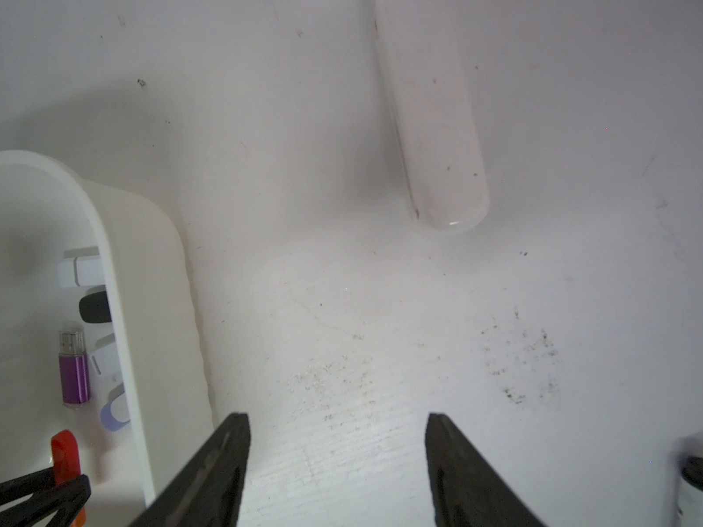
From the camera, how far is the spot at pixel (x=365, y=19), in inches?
6 in.
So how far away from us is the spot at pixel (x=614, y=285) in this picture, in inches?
6 in.
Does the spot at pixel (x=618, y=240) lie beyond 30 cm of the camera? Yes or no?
No.
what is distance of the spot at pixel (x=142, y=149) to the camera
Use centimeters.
17 cm.
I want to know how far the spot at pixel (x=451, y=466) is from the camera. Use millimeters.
80 mm.
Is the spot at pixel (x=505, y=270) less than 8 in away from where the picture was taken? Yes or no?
Yes.
